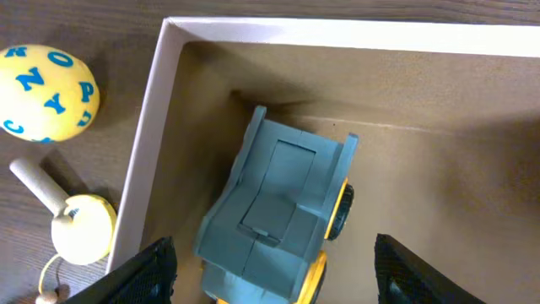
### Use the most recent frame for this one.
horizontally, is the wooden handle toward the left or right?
left

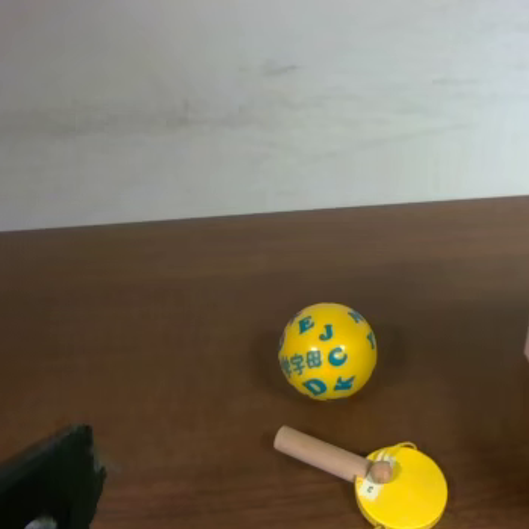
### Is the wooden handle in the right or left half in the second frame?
right

